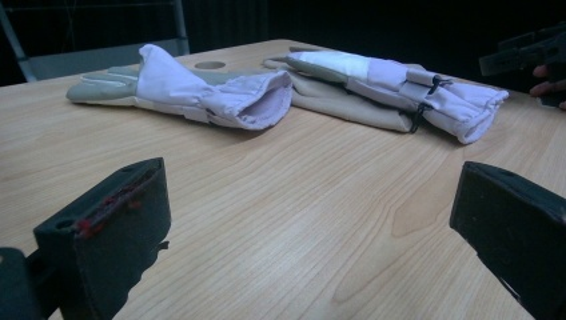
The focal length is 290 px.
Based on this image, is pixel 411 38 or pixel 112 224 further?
pixel 411 38

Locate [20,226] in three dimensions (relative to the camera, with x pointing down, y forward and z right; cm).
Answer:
(4.0, 17.3, -15.8)

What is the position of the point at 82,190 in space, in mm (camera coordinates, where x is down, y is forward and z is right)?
(21, 202, -142)

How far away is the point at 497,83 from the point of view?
17.68 inches

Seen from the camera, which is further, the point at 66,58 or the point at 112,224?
the point at 66,58

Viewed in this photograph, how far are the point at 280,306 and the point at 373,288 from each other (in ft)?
0.155

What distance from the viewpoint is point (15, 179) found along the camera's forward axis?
0.694ft

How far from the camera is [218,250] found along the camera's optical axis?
163 mm

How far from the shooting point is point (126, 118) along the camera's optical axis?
301mm

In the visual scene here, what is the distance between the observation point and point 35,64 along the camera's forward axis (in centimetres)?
78.6

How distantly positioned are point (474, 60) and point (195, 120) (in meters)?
0.475

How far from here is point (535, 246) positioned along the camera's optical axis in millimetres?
62

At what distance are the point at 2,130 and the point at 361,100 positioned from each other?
0.360 metres

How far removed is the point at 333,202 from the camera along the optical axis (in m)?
0.199

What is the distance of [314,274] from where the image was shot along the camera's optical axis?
0.151 m

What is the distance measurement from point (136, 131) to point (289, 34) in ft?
2.060

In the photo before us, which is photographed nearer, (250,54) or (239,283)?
(239,283)

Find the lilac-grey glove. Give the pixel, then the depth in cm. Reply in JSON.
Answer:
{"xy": [200, 91], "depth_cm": 27.9}
